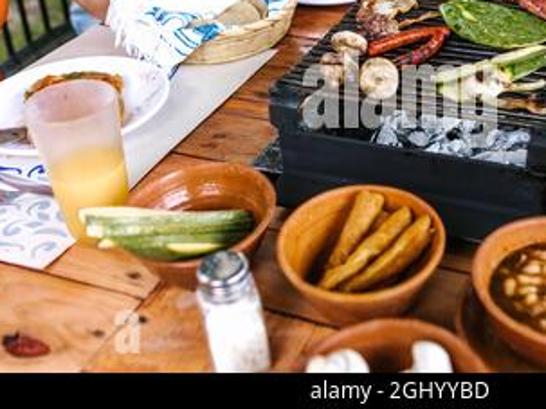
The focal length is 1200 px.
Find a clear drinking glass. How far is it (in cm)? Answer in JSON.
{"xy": [80, 146], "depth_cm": 105.0}
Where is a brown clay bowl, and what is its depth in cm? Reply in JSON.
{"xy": [395, 345], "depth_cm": 91.3}
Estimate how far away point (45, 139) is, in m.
1.02
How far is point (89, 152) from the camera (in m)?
1.06
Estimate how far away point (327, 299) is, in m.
0.94
